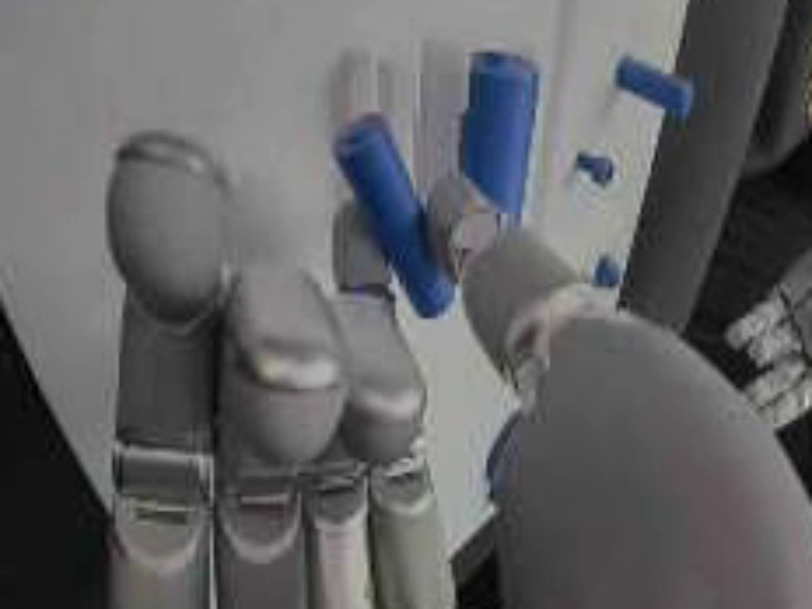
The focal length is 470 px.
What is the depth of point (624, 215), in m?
0.342
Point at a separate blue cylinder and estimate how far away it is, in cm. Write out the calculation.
Position in the image: (498, 127)
Edge pixels: (465, 131), (531, 141)
Size in pixels = √((531 - 465)² + (141 - 131)²) = 67 px
Actual size ≈ 2.4 cm
Distance = focal length · actual size / size in pixels = 470 · 2.4 / 67 = 16.8 cm
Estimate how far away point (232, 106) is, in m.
0.116
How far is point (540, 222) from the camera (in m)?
0.257
